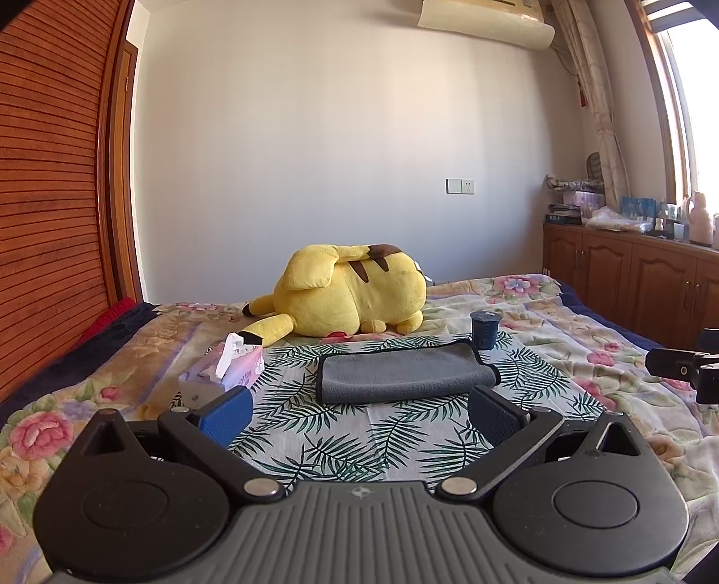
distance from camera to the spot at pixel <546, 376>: 53.3 cm
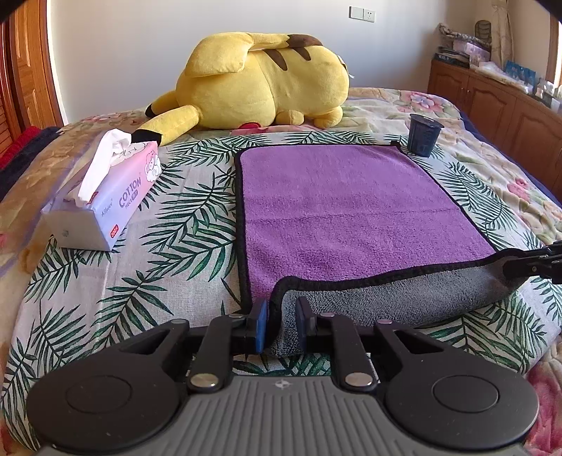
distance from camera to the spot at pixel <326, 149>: 39.2 cm
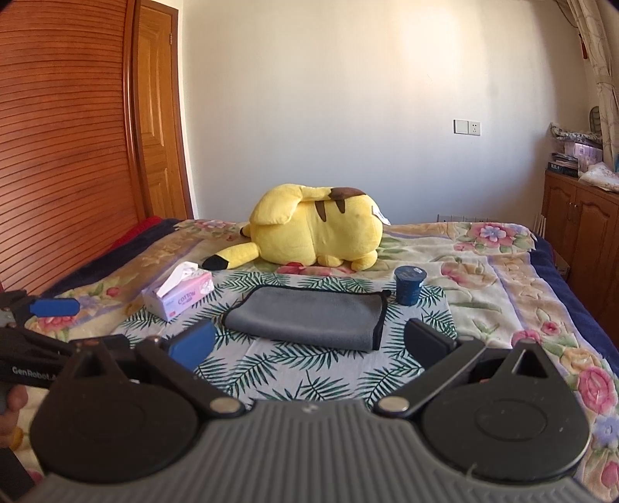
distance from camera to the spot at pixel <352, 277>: 75.4 cm
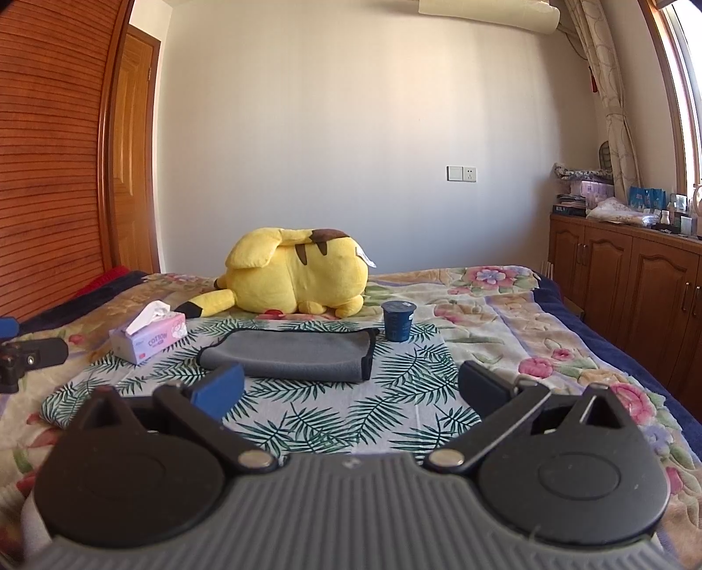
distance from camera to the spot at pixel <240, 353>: 54.9 cm
